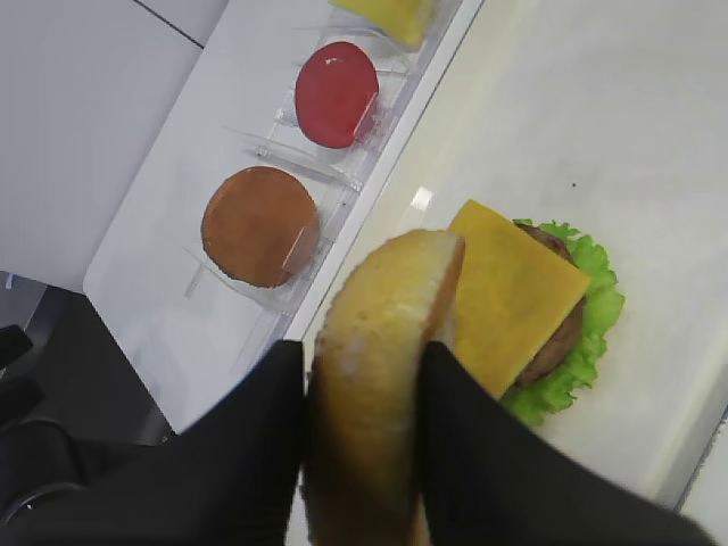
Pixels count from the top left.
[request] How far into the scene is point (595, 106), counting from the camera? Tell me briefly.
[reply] Measured from the camera, point (595, 106) is 34.7 centimeters away.
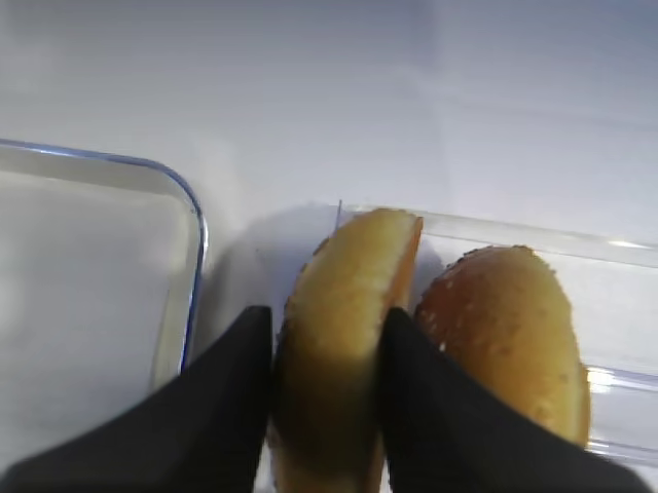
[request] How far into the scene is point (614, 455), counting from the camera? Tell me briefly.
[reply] Measured from the camera, point (614, 455) is 19.7 centimeters away.
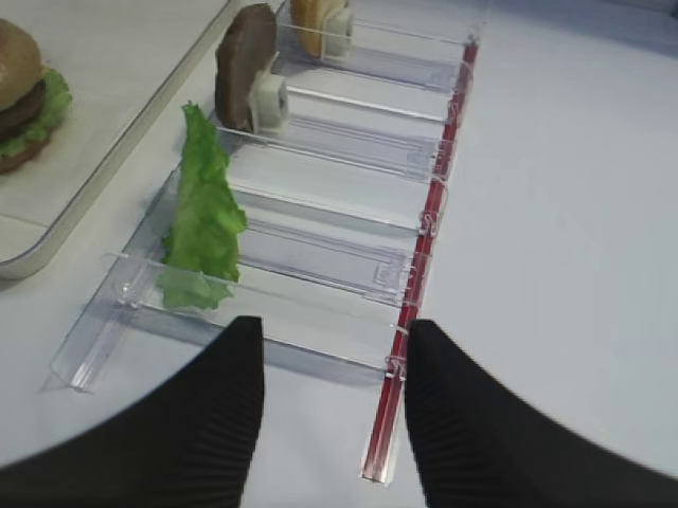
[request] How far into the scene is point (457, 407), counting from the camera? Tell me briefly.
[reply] Measured from the camera, point (457, 407) is 8.0 centimeters away.
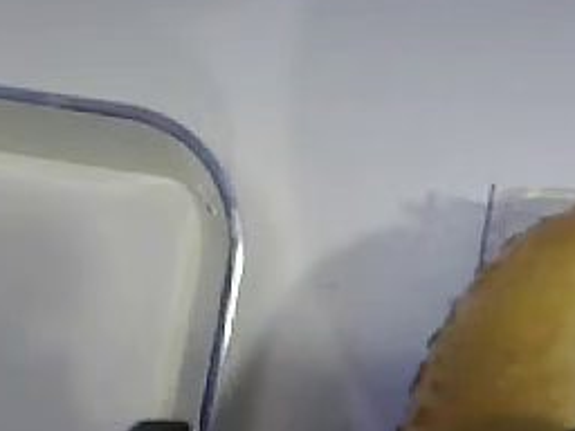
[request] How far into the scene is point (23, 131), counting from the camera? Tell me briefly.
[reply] Measured from the camera, point (23, 131) is 26.2 centimeters away.
